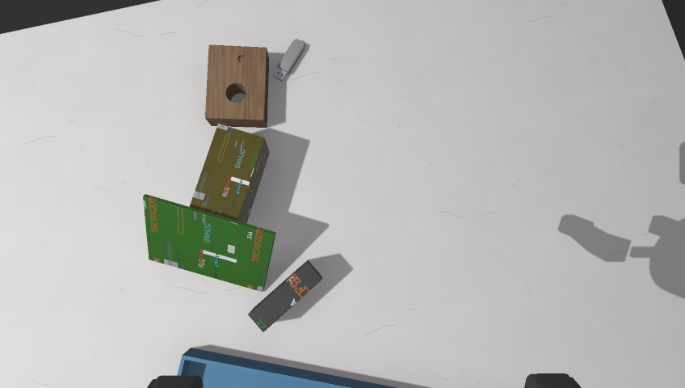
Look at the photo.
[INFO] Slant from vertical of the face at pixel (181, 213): 42 degrees
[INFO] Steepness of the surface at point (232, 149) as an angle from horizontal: 0 degrees
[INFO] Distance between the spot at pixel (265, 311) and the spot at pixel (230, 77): 0.255 meters
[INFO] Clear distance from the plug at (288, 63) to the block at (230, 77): 0.006 meters
